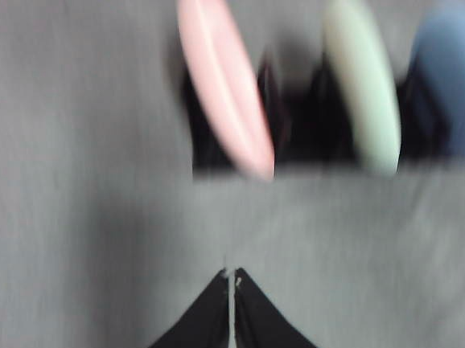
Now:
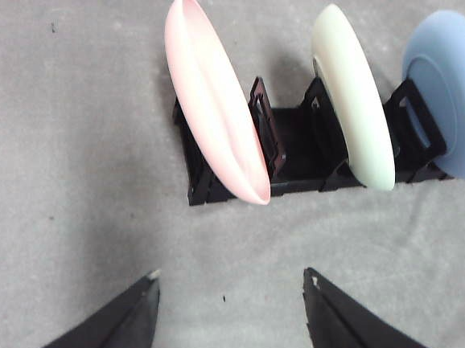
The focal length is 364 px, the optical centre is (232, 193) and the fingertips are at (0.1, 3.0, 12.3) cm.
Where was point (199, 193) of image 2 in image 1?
[203, 162]
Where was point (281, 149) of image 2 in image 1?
[288, 124]
